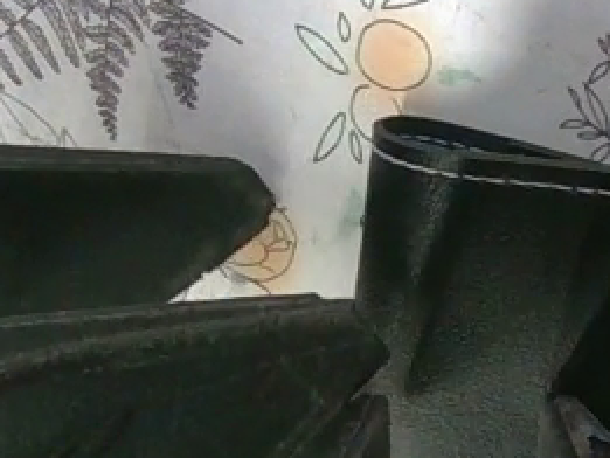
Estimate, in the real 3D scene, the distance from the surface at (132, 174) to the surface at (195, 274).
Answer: 22 millimetres
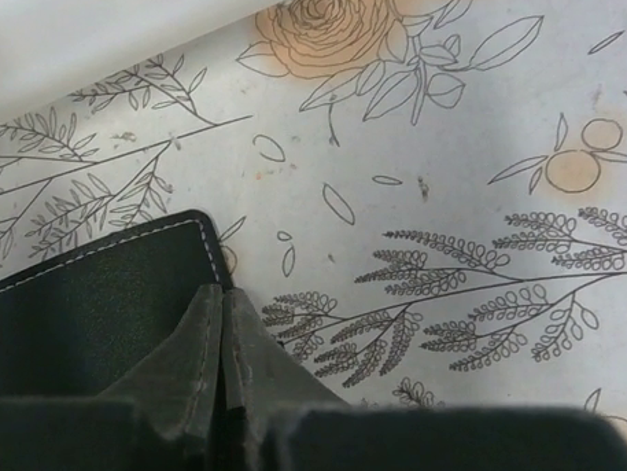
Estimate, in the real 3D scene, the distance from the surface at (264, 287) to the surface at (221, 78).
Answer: 61 millimetres
